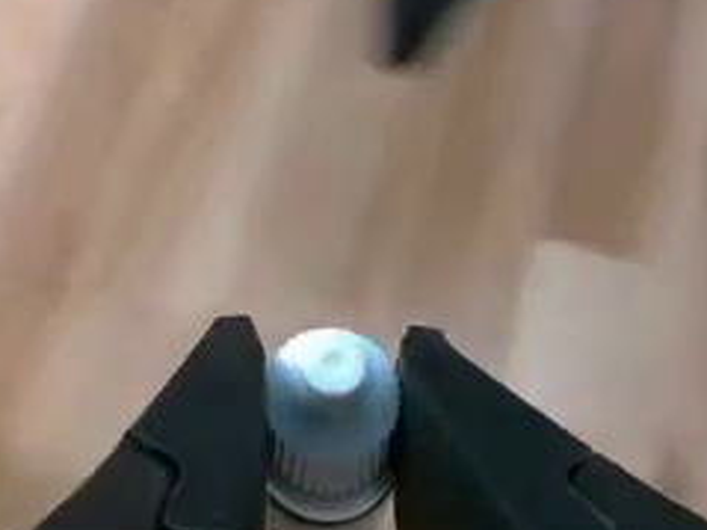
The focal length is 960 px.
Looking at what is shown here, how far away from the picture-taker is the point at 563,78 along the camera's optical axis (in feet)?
1.074

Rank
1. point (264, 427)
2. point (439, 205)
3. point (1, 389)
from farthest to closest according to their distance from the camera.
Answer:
1. point (439, 205)
2. point (1, 389)
3. point (264, 427)

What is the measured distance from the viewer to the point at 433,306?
29.6cm

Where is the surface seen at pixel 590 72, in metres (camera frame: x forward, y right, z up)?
(0.328, 0.079, 0.065)

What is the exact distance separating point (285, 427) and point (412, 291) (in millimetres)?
219

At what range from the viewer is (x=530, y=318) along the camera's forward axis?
297 millimetres

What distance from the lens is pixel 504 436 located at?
8.0cm

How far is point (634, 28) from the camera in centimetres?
33.6

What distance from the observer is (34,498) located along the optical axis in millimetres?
266

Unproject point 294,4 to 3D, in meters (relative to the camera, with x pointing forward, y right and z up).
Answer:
(0.329, -0.021, 0.091)

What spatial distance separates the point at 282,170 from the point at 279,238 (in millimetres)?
24

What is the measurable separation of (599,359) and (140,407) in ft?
0.448

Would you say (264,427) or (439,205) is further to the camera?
(439,205)

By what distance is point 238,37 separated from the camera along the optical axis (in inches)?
12.74

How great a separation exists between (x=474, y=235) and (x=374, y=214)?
0.032m

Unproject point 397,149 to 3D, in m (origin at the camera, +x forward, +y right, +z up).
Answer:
(0.313, 0.014, 0.038)

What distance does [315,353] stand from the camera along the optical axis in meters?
0.094

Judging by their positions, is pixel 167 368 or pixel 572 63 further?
pixel 572 63

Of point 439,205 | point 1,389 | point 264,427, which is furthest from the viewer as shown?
point 439,205

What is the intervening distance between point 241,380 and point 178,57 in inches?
9.77

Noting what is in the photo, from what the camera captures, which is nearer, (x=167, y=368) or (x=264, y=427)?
(x=264, y=427)

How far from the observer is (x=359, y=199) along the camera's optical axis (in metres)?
0.306

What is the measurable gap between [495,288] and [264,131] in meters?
0.089
